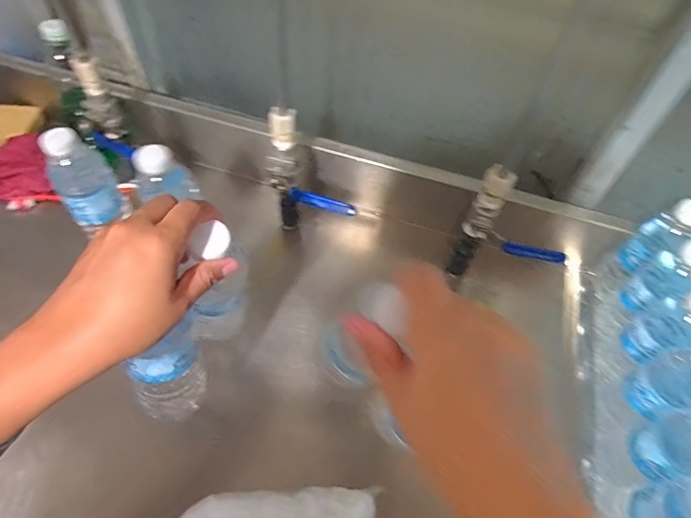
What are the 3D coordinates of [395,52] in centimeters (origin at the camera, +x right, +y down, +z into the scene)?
(6.8, -27.8, 61.2)

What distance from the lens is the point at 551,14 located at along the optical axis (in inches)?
23.62

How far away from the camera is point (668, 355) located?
1.580 feet

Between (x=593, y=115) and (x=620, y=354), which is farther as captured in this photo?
(x=593, y=115)

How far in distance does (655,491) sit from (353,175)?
0.53 meters

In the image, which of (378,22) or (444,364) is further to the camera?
(378,22)

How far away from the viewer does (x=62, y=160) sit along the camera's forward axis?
1.581ft

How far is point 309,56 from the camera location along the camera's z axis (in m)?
0.57

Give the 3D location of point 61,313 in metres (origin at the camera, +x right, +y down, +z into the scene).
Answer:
(-0.172, 0.033, 0.275)

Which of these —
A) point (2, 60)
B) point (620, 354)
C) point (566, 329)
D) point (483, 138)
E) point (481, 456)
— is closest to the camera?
point (481, 456)

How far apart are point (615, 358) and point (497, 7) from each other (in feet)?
1.54

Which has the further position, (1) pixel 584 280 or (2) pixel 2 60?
(2) pixel 2 60

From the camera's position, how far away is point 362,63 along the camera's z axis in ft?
2.00

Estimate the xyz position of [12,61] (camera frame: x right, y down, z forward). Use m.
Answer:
(-0.551, -0.327, 0.751)

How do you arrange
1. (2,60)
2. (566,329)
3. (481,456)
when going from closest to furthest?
(481,456) → (566,329) → (2,60)

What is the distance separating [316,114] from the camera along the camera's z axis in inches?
24.80

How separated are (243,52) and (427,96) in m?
0.41

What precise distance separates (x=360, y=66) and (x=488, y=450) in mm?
530

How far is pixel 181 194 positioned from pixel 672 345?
56.3 centimetres

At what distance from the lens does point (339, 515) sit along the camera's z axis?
42.9 cm

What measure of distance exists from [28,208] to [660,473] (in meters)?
0.87

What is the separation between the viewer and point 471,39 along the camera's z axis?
0.62 m

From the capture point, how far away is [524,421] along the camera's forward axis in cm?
21.9
